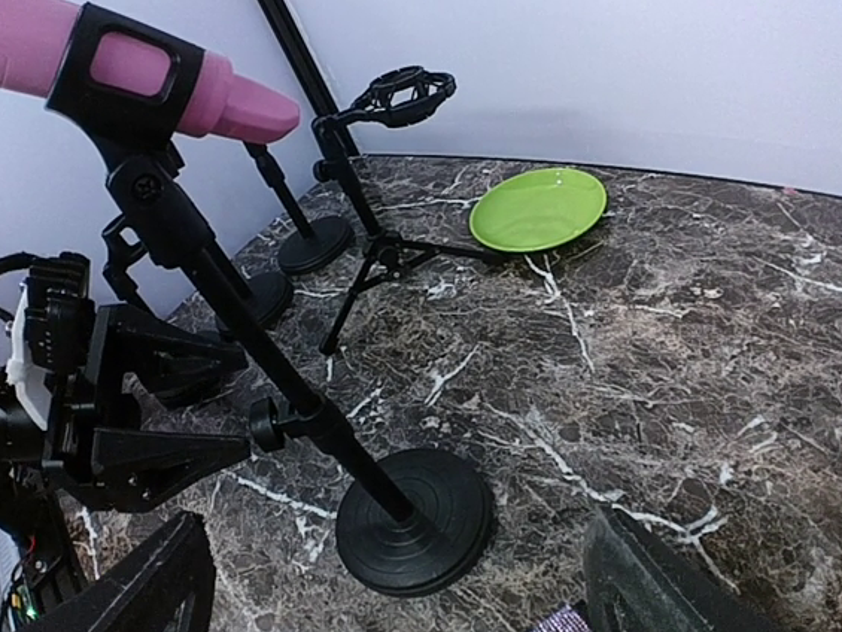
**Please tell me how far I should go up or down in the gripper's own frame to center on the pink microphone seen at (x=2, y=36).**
In gripper coordinates, the vertical correction needed to align with the pink microphone seen at (x=2, y=36) is 10.8 cm up.

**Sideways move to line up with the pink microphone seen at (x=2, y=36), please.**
The sideways correction needed to align the end effector with the pink microphone seen at (x=2, y=36) is 12.3 cm to the left.

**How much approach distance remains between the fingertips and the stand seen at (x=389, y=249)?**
Along where the gripper points, the separation between its tips and the stand seen at (x=389, y=249) is 40.5 cm.

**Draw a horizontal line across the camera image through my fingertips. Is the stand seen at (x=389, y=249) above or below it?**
In the camera image, the stand seen at (x=389, y=249) is above the fingertips.

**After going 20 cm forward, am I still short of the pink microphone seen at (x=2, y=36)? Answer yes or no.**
no

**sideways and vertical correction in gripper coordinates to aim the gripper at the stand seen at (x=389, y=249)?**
The in-plane displacement from the gripper axis to the stand seen at (x=389, y=249) amounts to 1.0 cm to the left and 9.8 cm down.

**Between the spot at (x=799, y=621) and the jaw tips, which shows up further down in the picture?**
The spot at (x=799, y=621) is further down in the picture.

